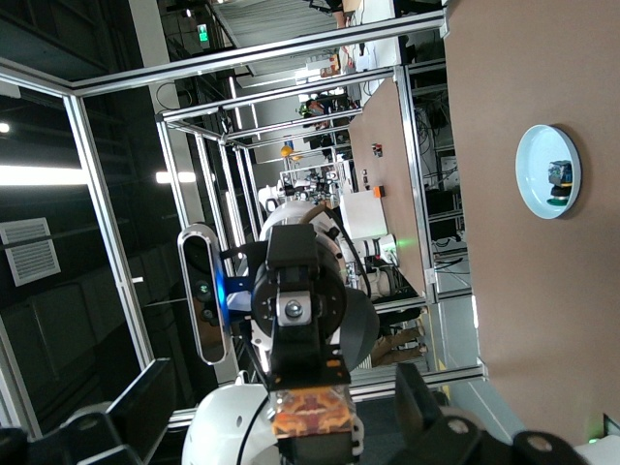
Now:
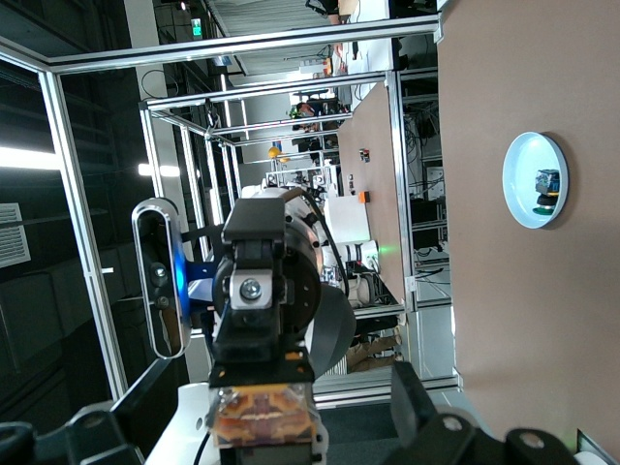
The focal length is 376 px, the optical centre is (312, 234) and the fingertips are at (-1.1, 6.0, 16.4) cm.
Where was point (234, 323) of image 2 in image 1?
[282, 337]
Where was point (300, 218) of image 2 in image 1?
[324, 232]
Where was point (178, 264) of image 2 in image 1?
[219, 281]
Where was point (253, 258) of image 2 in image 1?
[293, 281]
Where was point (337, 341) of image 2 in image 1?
[363, 340]
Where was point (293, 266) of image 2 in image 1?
[321, 280]
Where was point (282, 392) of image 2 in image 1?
[327, 393]
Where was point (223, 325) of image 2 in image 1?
[274, 339]
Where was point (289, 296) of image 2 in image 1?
[323, 311]
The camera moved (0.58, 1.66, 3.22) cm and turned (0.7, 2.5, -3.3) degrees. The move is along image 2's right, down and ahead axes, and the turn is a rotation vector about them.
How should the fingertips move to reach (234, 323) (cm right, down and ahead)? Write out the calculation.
Match in image 1: (282, 337)
Lens distortion: small
Without the rotation = (282, 337) rotated by (-0.7, -2.5, 3.3) degrees = (259, 340)
Disparity in x = 259 - 234 = 25 px
Pixels from centre = 259 - 312 = -53 px
Depth = (focal length * move right - pixels from centre * move ahead) / disparity = (376 * 0.58 - (-53) * 3.22) / 25 = (218.08 - (-170.66)) / 25 = 388.74 / 25 = 15.5 cm
Right of the camera = (x - centre x) * depth / focal length = (234 - 312) * 15.5 / 376 = -3.2 cm
Down from the camera = (y - centre y) * depth / focal length = (323 - 234) * 15.5 / 376 = 3.7 cm
From the fingertips = (right, down, depth) - fingertips = (-3.2, 3.7, 15.5) - (-1.1, 6.0, 16.4) = (-2.1, -2.3, -0.9) cm
Between the fingers? no
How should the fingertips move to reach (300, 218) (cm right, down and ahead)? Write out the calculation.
Match in image 1: (324, 232)
Lens distortion: small
Without the rotation = (324, 232) rotated by (-0.7, -2.5, 3.3) degrees = (308, 237)
Disparity in y = 237 - 218 = 19 px
Pixels from centre = 237 - 234 = 3 px
Depth = (focal length * move down - pixels from centre * move ahead) / disparity = (376 * 1.66 - 3 * 3.22) / 19 = (624.16 - 9.66) / 19 = 614.5 / 19 = 32.3 cm
Right of the camera = (x - centre x) * depth / focal length = (300 - 312) * 32.3 / 376 = -1.0 cm
Down from the camera = (y - centre y) * depth / focal length = (218 - 234) * 32.3 / 376 = -1.4 cm
From the fingertips = (right, down, depth) - fingertips = (-1.0, -1.4, 32.3) - (-1.1, 6.0, 16.4) = (0.1, -7.4, 15.9) cm
Between the fingers? no
